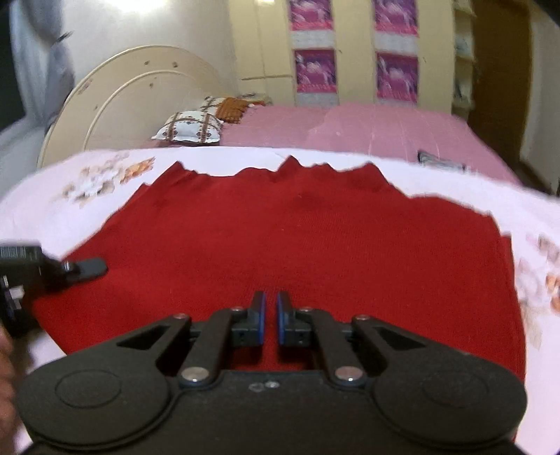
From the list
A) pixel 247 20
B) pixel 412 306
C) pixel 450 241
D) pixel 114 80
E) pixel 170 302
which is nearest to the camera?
pixel 412 306

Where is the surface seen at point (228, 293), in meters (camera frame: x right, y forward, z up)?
(-0.029, 0.158, -0.031)

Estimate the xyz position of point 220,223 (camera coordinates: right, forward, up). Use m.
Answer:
(-0.051, 0.239, 0.017)

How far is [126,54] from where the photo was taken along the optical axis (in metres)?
1.03

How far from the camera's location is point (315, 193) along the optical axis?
265mm

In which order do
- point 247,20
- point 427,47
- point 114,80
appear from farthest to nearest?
point 247,20 > point 427,47 > point 114,80

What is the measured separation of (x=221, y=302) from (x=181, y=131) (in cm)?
132.9

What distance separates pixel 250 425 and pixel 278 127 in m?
1.57

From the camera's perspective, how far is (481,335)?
12.4 cm

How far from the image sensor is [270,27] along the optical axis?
182.2cm

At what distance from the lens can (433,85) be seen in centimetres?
175.5

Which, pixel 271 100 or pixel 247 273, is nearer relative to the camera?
pixel 247 273

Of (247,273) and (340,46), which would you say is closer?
(247,273)

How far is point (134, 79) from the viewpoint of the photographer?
3.813 ft

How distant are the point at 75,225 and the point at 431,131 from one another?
1492mm

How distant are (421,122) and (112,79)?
1.77m

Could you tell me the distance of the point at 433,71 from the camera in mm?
1668

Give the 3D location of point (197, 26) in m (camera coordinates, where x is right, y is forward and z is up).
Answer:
(-0.634, 1.510, 1.751)

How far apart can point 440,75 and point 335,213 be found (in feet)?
8.29

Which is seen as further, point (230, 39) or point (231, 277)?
point (230, 39)

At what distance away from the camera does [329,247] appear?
18.0cm

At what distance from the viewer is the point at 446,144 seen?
972mm

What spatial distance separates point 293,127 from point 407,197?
1325 millimetres
